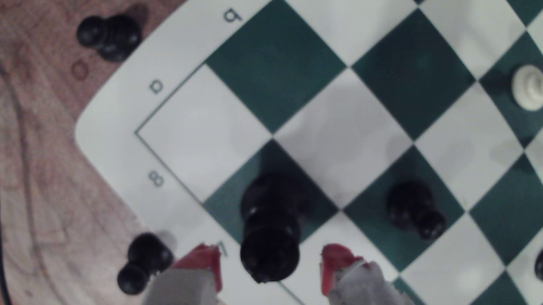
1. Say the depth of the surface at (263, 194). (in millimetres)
It's roughly 143 mm from the lens.
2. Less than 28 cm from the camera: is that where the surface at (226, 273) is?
Yes
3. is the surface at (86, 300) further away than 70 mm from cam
Yes
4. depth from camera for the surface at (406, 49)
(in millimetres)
151 mm or so.
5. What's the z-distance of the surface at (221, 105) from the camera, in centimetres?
About 15.5 cm from the camera.
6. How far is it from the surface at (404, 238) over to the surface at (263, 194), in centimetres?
6.0 cm or so.
